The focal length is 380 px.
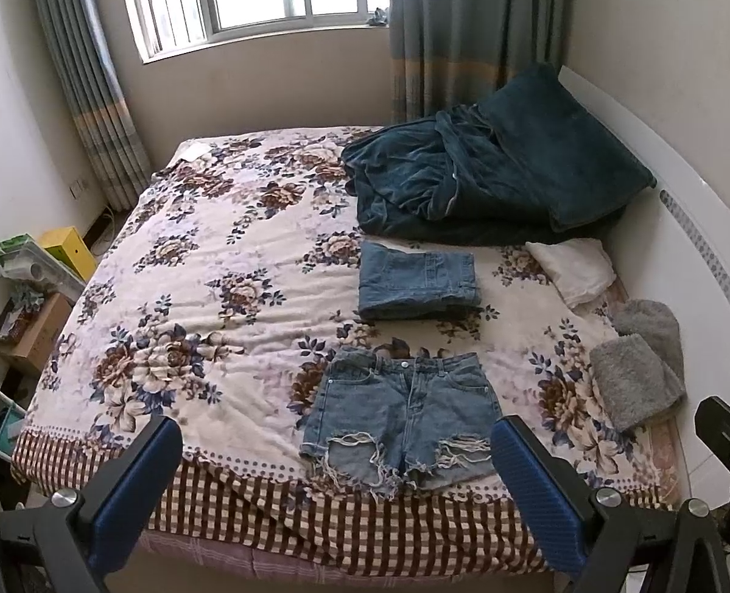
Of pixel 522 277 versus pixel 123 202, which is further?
pixel 123 202

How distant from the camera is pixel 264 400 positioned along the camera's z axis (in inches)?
34.92

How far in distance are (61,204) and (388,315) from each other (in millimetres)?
2399

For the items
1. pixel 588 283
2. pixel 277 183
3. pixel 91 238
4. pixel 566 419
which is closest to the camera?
pixel 566 419

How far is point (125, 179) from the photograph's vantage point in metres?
2.227

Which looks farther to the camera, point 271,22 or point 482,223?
point 271,22

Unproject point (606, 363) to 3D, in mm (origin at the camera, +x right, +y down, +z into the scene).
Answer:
(694, 182, 889)

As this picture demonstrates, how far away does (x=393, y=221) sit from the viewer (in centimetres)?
127.5

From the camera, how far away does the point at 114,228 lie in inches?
92.45

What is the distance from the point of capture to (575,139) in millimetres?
1141

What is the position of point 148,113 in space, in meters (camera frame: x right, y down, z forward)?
(-1.457, -1.291, 2.033)

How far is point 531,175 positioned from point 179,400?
1381 mm

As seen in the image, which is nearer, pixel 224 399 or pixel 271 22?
pixel 224 399

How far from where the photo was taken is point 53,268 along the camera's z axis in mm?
1509

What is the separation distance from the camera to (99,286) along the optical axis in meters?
1.193

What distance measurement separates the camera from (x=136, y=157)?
6.981 ft

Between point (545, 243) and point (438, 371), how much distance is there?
0.673 m

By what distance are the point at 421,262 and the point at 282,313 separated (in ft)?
1.435

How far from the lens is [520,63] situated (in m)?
1.640

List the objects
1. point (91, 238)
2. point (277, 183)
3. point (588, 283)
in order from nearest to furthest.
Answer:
1. point (588, 283)
2. point (277, 183)
3. point (91, 238)

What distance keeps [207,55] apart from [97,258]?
5.154 ft

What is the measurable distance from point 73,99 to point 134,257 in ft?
5.308

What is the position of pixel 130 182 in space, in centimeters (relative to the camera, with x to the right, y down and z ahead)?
(-170.2, -86.0, 225.9)
